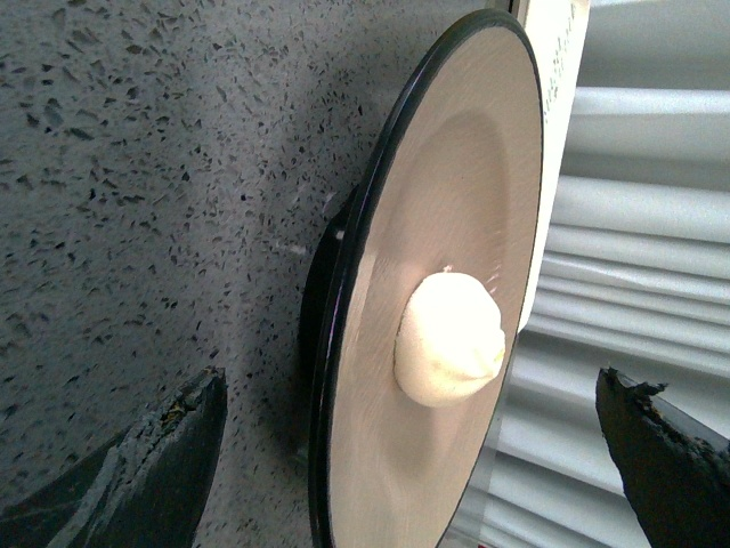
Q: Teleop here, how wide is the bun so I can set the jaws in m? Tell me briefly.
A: The breadth of the bun is about 0.044 metres.
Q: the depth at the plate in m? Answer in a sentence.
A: The distance from the camera to the plate comes out to 0.200 metres.
